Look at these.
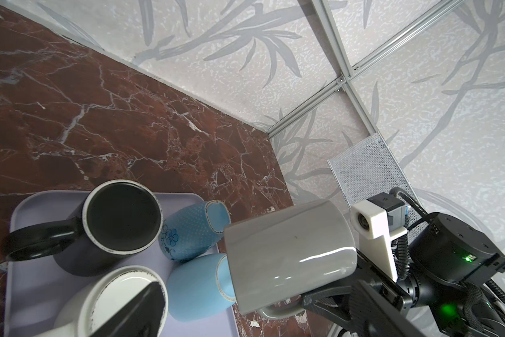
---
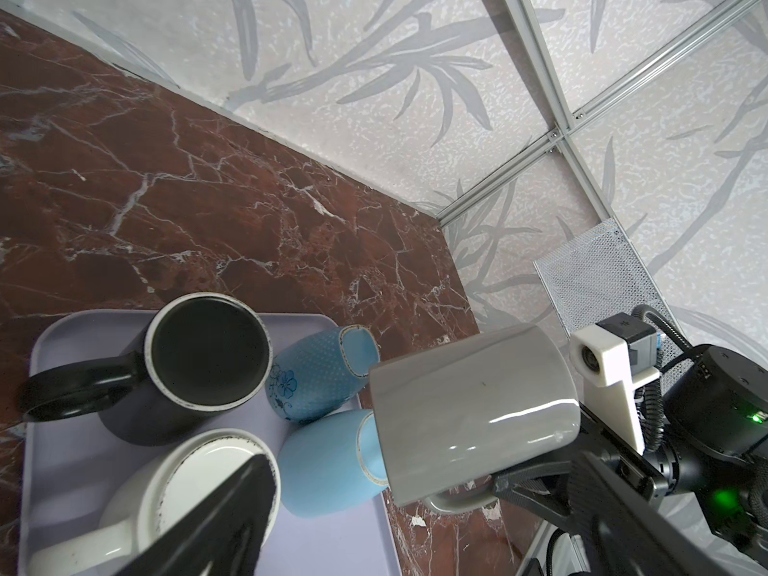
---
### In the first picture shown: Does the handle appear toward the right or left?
left

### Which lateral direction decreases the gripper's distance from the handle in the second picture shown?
left

